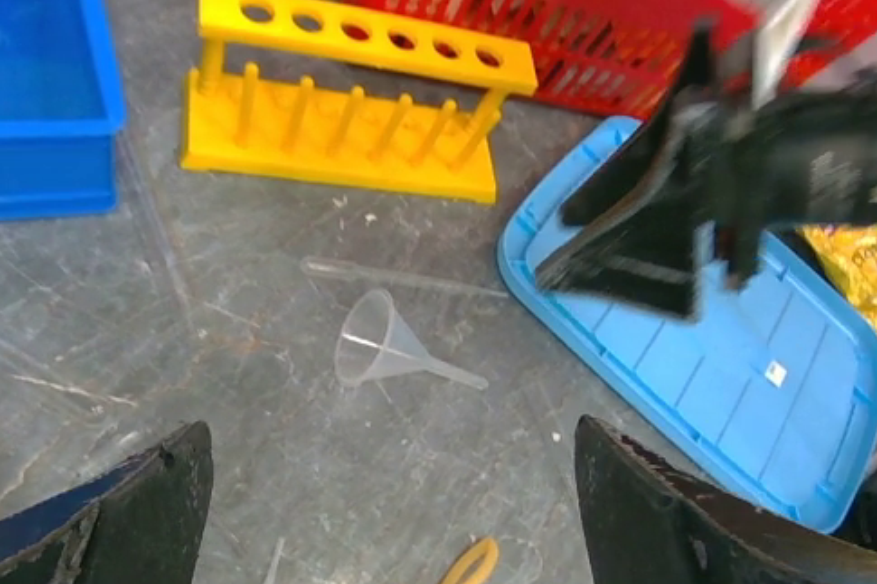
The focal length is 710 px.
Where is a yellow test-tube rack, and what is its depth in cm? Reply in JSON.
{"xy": [252, 125], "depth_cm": 49.0}
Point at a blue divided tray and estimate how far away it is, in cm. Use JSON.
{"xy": [791, 445], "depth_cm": 55.1}
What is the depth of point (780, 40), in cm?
25.4
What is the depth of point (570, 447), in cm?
49.2
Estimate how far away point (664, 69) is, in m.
0.583
